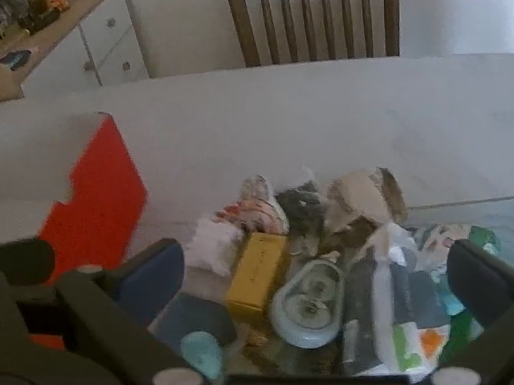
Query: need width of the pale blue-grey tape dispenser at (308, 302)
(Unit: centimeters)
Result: Close to 5 centimeters.
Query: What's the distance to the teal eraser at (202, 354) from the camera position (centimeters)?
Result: It's 30 centimeters away.
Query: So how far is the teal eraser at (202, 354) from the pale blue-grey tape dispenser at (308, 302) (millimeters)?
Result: The distance is about 86 millimeters.
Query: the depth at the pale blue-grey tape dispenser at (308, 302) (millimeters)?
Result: About 327 millimeters.
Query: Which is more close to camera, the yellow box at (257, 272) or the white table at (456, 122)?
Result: That's the yellow box.
